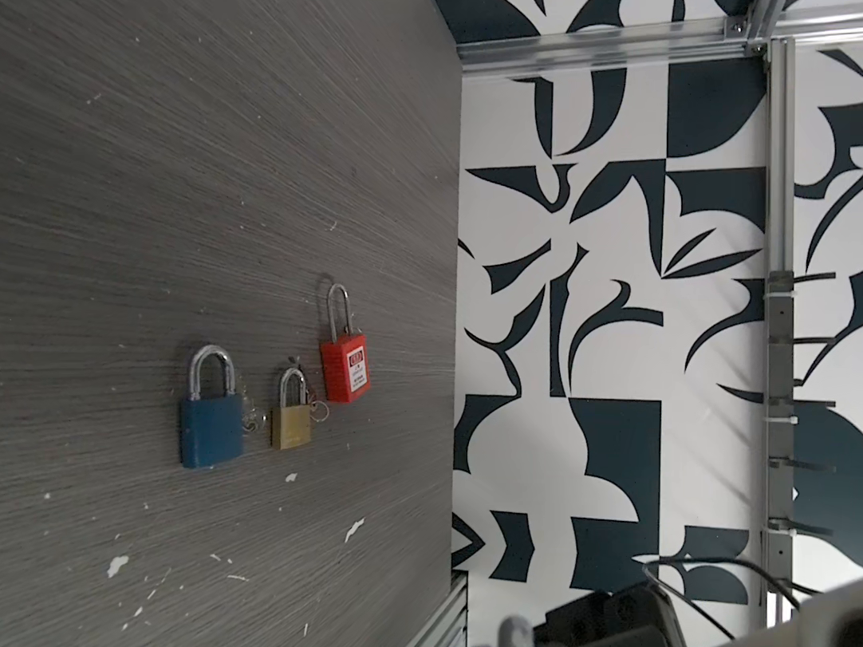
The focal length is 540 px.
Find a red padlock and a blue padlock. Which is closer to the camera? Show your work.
Red padlock: at (346, 371), depth ~ 42.7 cm
Blue padlock: at (214, 421), depth ~ 30.0 cm
Depths: 30.0 < 42.7
Closer: blue padlock
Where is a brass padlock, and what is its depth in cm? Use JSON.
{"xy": [293, 414], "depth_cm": 37.9}
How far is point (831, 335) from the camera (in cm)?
72.3
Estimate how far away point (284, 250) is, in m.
0.379
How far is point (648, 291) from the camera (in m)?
0.775
